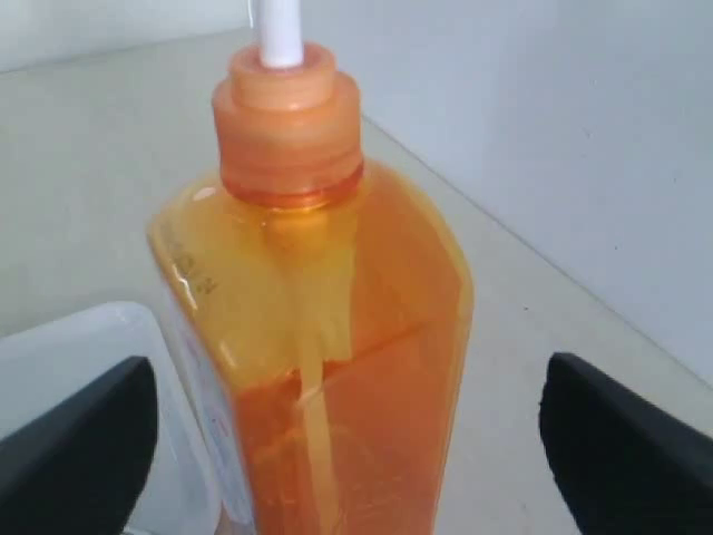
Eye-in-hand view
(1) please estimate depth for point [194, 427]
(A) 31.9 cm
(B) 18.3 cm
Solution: (A)
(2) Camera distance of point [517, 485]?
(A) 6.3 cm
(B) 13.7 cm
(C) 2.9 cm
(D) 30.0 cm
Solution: (D)
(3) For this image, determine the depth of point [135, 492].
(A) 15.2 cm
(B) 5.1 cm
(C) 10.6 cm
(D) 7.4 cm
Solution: (C)
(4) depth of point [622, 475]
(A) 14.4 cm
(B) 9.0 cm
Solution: (B)
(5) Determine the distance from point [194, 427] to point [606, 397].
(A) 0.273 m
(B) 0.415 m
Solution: (A)
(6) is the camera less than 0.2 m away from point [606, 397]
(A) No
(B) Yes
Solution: (B)
